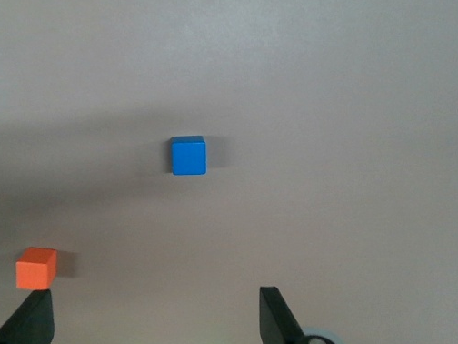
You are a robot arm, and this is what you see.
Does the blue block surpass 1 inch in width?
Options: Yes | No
Yes
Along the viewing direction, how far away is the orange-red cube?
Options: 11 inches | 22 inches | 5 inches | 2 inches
22 inches
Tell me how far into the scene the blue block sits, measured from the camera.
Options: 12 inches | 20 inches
20 inches
